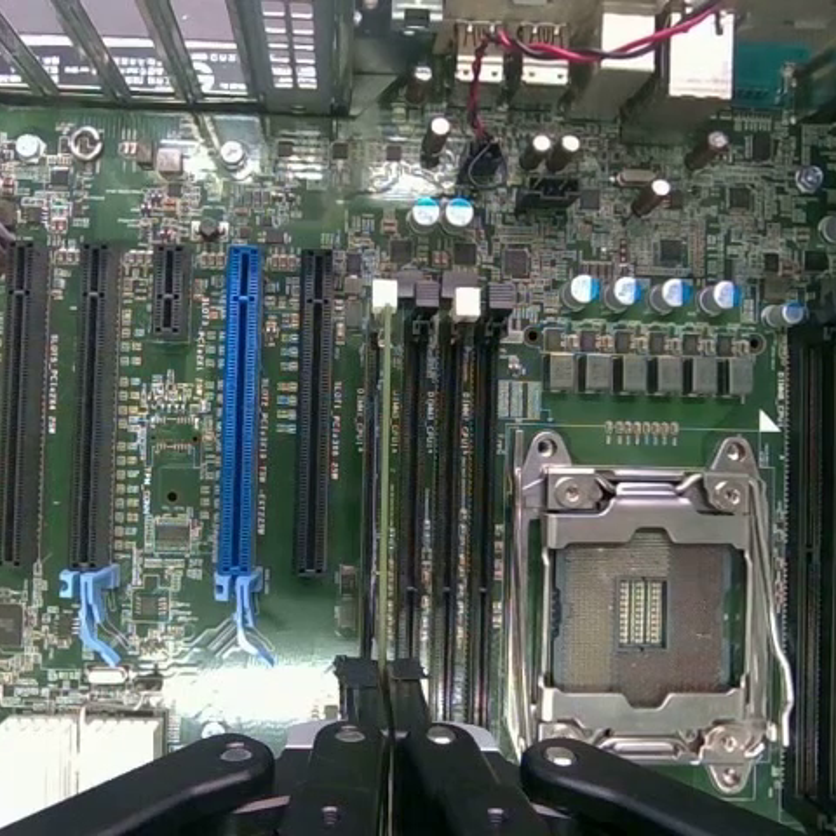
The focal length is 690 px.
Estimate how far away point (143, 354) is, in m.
0.197
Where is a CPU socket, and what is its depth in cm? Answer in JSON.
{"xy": [652, 660], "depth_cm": 19.5}
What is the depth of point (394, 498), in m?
0.196
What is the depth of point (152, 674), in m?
0.194
